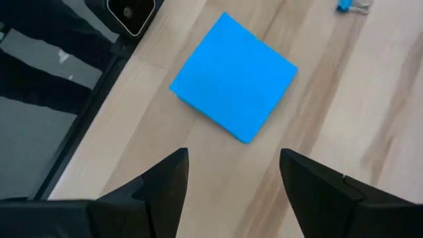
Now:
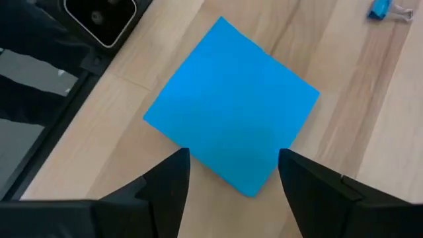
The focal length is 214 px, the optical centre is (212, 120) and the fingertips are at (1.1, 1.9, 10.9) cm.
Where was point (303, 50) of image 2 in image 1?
[286, 37]
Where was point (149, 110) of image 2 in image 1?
[173, 82]
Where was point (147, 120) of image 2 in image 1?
[173, 90]
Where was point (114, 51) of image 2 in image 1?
[137, 39]
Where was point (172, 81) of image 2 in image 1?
[190, 61]
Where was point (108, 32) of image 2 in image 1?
[134, 24]
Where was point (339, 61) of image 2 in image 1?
[313, 44]
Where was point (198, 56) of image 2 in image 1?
[209, 43]
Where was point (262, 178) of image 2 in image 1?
[254, 129]
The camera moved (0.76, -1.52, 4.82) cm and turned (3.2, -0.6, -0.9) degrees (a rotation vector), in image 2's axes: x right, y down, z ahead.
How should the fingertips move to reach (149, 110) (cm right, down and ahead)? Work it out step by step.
Same point in image 1: (173, 82)
Lens distortion: small
Without the rotation = (173, 82) rotated by (-3.2, 0.6, 0.9) degrees = (176, 94)
Shift in x = 176 - 149 = 27 px
Pixels from centre = 176 - 212 = -36 px
Depth = (focal length * move right - pixels from centre * move ahead) / shift = (214 * 0.76 - (-36) * 4.82) / 27 = (162.64 - (-173.52)) / 27 = 336.16 / 27 = 12.5 cm
Right of the camera = (x - centre x) * depth / focal length = (149 - 212) * 12.5 / 214 = -3.7 cm
Down from the camera = (y - centre y) * depth / focal length = (110 - 120) * 12.5 / 214 = -0.6 cm
From the fingertips = (right, down, depth) - fingertips = (-3.7, -0.6, 12.5) - (1.1, 1.9, 10.9) = (-4.8, -2.5, 1.6) cm
Would the fingertips close on that exact spot? no
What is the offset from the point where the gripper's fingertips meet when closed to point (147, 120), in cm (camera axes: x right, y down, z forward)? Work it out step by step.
Same point in image 1: (173, 90)
Lens distortion: small
Without the rotation = (173, 90) rotated by (-3.2, 0.6, 0.9) degrees = (176, 102)
Shift in x = 176 - 147 = 29 px
Pixels from centre = 176 - 212 = -36 px
Depth = (focal length * move right - pixels from centre * move ahead) / shift = (214 * 0.76 - (-36) * 4.82) / 29 = (162.64 - (-173.52)) / 29 = 336.16 / 29 = 11.6 cm
Right of the camera = (x - centre x) * depth / focal length = (147 - 212) * 11.6 / 214 = -3.5 cm
Down from the camera = (y - centre y) * depth / focal length = (120 - 120) * 11.6 / 214 = 0.0 cm
From the fingertips = (right, down, depth) - fingertips = (-3.5, 0.0, 11.6) - (1.1, 1.9, 10.9) = (-4.6, -1.9, 0.7) cm
Would the fingertips close on that exact spot? maybe
